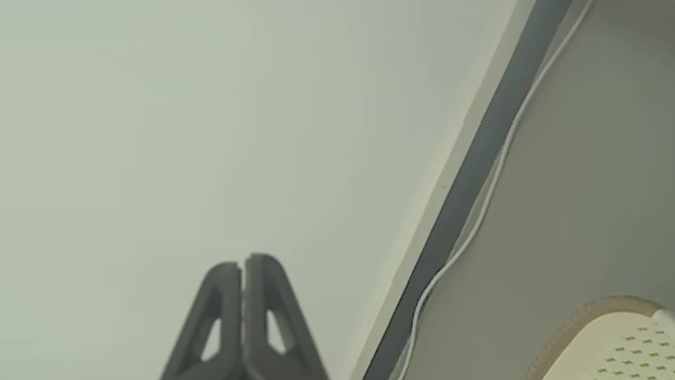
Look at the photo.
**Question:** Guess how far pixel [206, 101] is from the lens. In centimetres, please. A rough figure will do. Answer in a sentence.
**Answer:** It's roughly 74 centimeters from the lens.

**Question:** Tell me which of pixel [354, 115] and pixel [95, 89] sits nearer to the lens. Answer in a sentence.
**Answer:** Pixel [95, 89] is the nearer one.

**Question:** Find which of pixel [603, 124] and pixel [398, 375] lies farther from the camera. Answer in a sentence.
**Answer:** It would be pixel [398, 375].

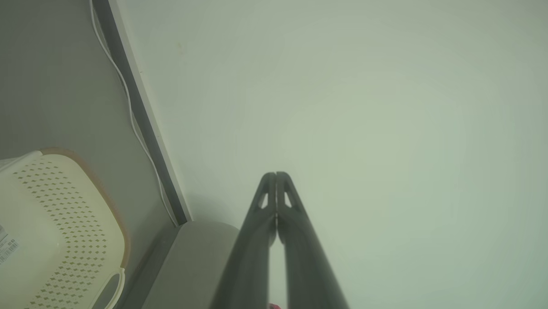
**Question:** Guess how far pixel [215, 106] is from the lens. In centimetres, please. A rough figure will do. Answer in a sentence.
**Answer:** It's roughly 74 centimeters from the lens.

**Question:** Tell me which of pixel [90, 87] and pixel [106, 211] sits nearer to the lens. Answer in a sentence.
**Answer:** Pixel [106, 211] is the nearer one.

